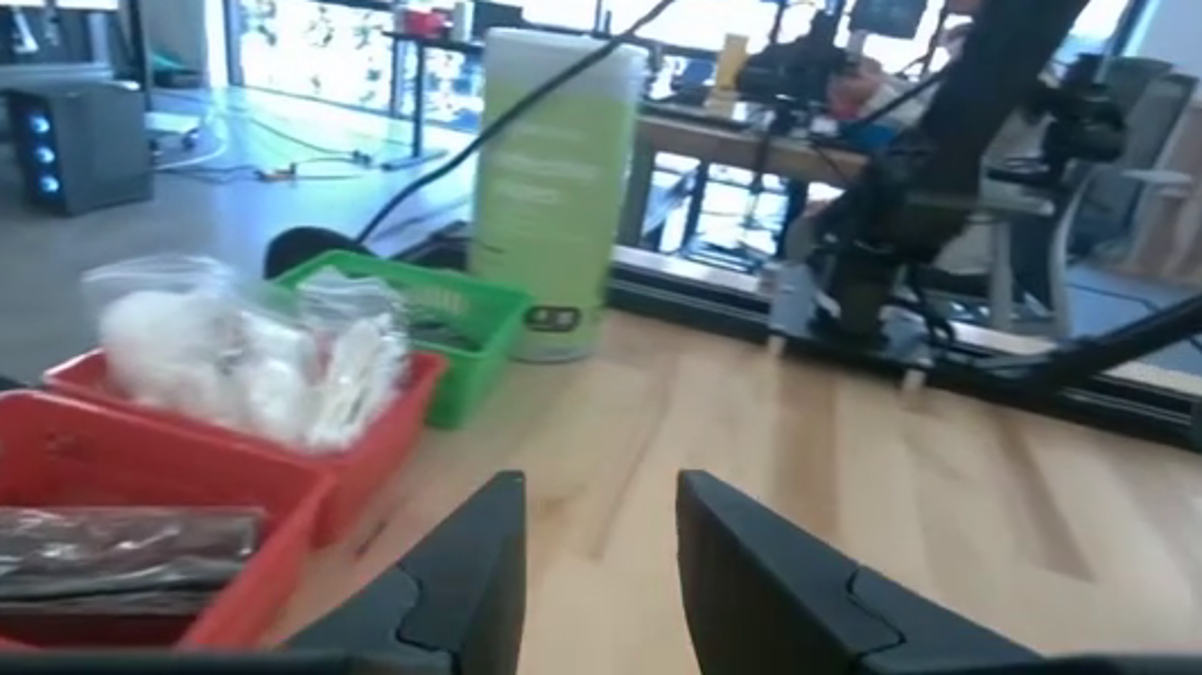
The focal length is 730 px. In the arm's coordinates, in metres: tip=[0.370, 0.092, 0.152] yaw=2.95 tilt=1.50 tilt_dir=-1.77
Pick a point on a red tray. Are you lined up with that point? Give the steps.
Red tray: at (30, 452)
Going straight down, the gripper lands: below the picture
Gap right in the picture ≈ -0.217 m
Gap up in the picture ≈ 0.175 m
Picture right, in the arm's axes = (cos(yaw), sin(yaw)) = (cos(2.95), sin(2.95)) = (-0.982, 0.190)
Picture up, in the arm's axes = (-sin(yaw), cos(yaw)) = (-0.190, -0.982)
Move = gap right × picture right + gap up × picture up = -0.217 × (-0.982, 0.190) + 0.175 × (-0.190, -0.982) = (0.180, -0.213) m
Target = tip + move = (0.370, 0.092) + (0.180, -0.213) = (0.550, -0.121) m
Distance to move = √(0.180² + (-0.213)²) = 0.279 m
Lined up (within 0.02 m)? 0.279 ≥ 0.02, so no
